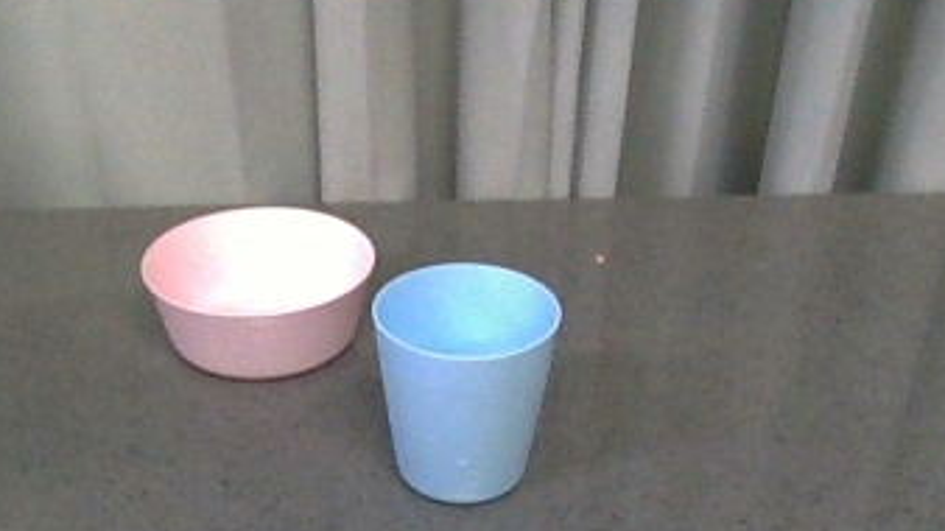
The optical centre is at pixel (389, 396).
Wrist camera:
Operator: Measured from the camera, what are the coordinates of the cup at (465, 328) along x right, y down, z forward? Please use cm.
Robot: (3.3, -3.0, 49.2)
